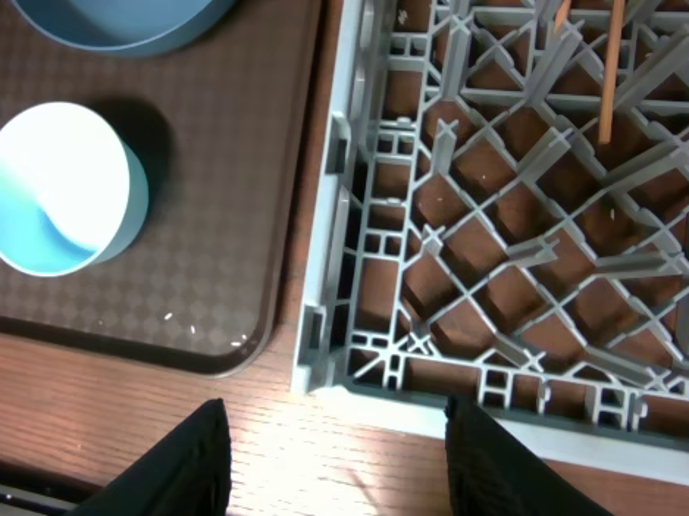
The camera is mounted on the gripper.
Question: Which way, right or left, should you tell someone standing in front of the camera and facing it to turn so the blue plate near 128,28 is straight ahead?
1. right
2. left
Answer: 1. right

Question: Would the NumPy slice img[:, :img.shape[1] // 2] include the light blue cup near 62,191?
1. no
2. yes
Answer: 2. yes

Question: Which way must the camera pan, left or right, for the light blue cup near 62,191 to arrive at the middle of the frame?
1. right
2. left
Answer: 2. left

